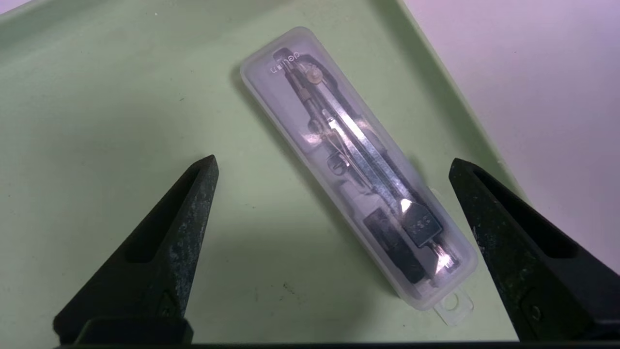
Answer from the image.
Between the surface at [251, 163] and the surface at [484, 245], the nearer to the camera turns out to be the surface at [484, 245].
The Euclidean distance from the surface at [425, 47] to the surface at [251, 163] measures 0.097m.
From the lens, the surface at [44, 17] is about 0.130m away.
Taking depth into account, the surface at [484, 245] and the surface at [44, 17] are 0.191m apart.
The segment joining the surface at [538, 187] and the surface at [422, 118] has a length of 0.067m.
The image puts the surface at [279, 152] at a depth of 0.139m.
The image puts the surface at [422, 118] at a depth of 0.146m.
